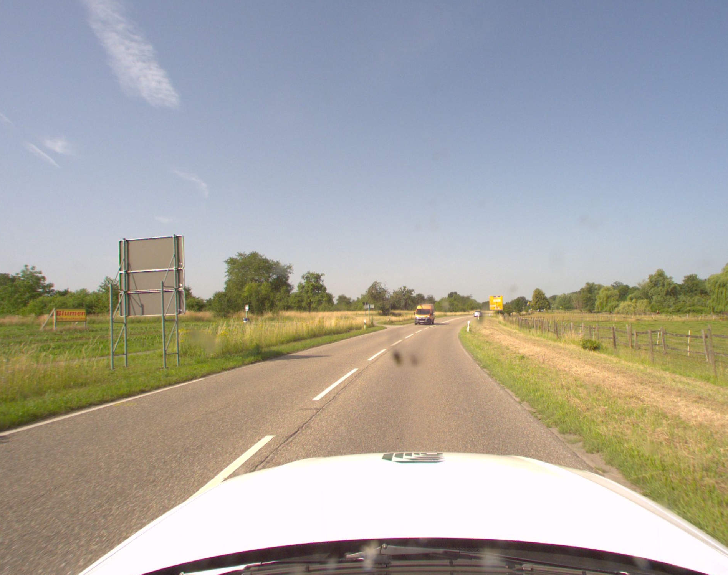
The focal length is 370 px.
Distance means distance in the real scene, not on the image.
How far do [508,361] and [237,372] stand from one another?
7.48m

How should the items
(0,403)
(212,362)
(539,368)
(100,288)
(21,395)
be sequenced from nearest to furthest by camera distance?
(0,403)
(21,395)
(539,368)
(212,362)
(100,288)

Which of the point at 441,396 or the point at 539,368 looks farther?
the point at 539,368

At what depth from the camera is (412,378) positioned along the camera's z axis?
28.5 feet

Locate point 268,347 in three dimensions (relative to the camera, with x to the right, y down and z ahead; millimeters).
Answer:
(-4248, 2737, 17547)

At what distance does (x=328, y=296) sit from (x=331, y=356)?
5336cm

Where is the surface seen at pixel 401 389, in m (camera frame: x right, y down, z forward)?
(0.80, 2.06, 7.45)

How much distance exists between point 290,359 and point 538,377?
28.1 feet

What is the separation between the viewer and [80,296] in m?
64.1

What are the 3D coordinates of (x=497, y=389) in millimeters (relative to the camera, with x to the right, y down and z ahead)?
(2669, 2010, 7017)

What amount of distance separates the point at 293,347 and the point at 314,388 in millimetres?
8761

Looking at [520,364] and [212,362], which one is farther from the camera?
[212,362]

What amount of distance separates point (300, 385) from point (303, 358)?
549cm

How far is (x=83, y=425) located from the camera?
5.66m

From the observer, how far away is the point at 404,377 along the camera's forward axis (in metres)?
8.83

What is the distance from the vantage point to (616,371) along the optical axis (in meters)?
10.6

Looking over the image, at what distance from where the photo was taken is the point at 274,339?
18.8 metres

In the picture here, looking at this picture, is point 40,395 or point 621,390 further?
point 40,395

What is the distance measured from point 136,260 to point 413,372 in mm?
9360

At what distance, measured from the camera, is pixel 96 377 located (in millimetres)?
9446

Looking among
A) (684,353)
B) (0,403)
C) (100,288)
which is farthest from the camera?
(100,288)

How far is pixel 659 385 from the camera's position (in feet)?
28.5

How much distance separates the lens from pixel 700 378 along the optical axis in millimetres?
9647
